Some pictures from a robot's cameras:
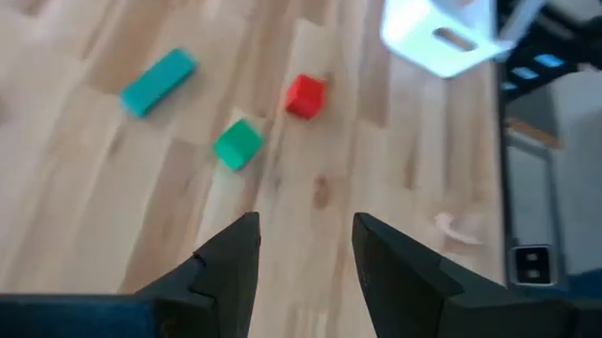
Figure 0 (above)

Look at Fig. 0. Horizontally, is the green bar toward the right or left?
Left.
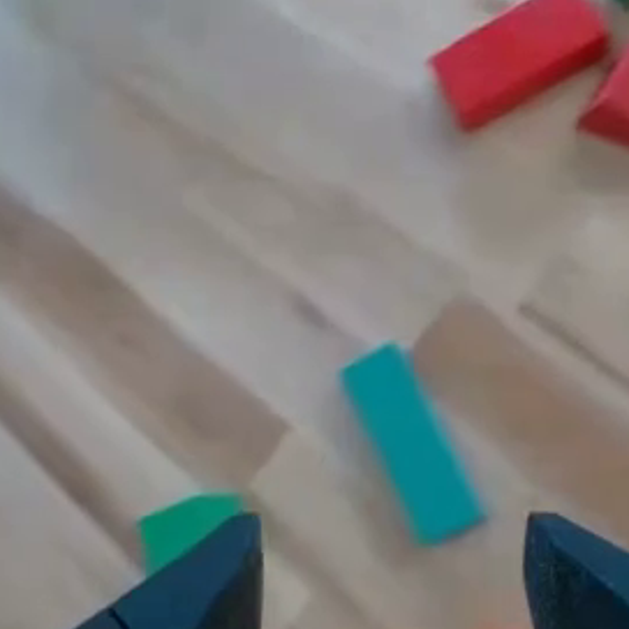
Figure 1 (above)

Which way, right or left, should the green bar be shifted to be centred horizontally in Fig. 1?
Left.
